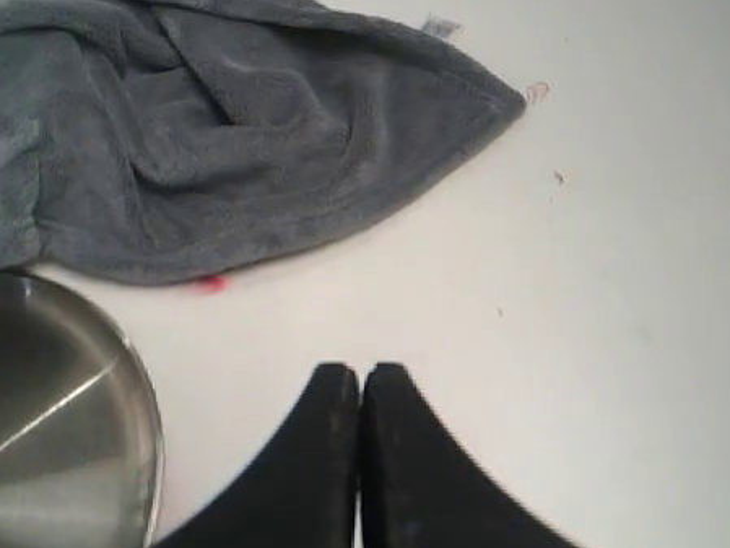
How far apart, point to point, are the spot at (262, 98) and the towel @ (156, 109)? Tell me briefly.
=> ~7.2 centimetres
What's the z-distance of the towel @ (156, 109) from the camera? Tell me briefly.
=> 52.5 centimetres.
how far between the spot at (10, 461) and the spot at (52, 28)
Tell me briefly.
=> roughly 25.1 centimetres
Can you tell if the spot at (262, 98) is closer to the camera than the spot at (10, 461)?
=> no
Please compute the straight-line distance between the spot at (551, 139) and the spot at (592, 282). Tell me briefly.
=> About 10.5 centimetres apart.
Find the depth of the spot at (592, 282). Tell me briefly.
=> The camera is 46.9 centimetres from the spot at (592, 282).
